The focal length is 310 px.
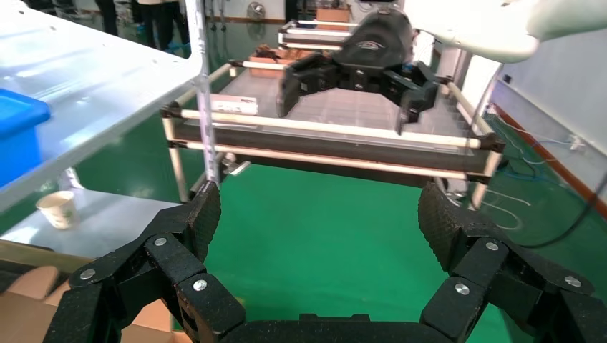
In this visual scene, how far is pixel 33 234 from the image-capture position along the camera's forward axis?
71.7cm

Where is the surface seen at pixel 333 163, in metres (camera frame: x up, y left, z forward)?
(0.037, -0.092, 0.968)

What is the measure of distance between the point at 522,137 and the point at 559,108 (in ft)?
1.372

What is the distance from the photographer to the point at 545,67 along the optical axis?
8.404ft

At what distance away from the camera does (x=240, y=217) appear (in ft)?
2.091

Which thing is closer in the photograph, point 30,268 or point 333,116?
point 30,268

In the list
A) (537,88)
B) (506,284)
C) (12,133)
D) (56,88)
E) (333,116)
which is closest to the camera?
(506,284)

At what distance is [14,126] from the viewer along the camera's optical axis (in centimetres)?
27.3

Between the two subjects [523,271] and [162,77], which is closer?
[523,271]

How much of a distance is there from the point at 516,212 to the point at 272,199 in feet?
6.103

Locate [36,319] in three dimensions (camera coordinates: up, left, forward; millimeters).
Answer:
(-175, 322, 372)

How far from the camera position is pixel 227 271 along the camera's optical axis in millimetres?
527

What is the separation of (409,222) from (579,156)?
7.309ft

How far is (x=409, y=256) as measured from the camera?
1.880ft

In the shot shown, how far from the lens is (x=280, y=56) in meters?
1.569

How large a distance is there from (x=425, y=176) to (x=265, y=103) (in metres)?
0.623

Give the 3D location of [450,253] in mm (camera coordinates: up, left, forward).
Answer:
(-32, -61, 128)

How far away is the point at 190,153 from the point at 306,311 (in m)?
1.993

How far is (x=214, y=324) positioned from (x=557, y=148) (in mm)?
2963

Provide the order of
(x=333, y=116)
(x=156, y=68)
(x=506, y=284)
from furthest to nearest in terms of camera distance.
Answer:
1. (x=333, y=116)
2. (x=156, y=68)
3. (x=506, y=284)

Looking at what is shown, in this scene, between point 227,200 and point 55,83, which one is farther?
point 227,200

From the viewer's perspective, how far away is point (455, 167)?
928 mm

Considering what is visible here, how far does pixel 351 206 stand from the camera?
2.240ft
